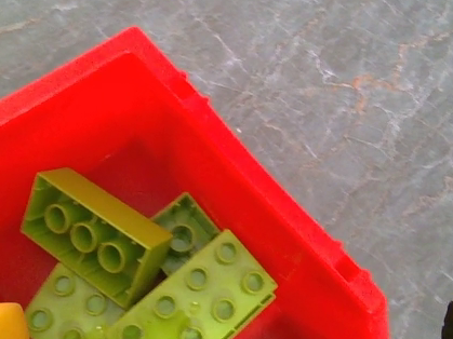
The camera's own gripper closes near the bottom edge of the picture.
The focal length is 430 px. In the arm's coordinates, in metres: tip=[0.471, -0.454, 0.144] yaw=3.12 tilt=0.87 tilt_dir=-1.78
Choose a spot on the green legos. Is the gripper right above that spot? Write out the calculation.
Green legos: at (156, 295)
Where the gripper would land: (194, 333)
Offset right in the image ~ -0.015 m
Offset up in the image ~ 0.014 m
Image right, in the arm's axes = (cos(yaw), sin(yaw)) = (cos(3.12), sin(3.12)) = (-1.000, 0.022)
Image up, in the arm's axes = (-sin(yaw), cos(yaw)) = (-0.022, -1.000)
Move = offset right * image right + offset up * image up = -0.015 * (-1.000, 0.022) + 0.014 * (-0.022, -1.000) = (0.015, -0.014) m
New position = tip + move = (0.471, -0.454) + (0.015, -0.014) = (0.486, -0.468) m
Length of the move = sqrt(0.015**2 + (-0.014)**2) = 0.021 m
Lined up (within 0.02 m)? 0.021 >= 0.02, so no
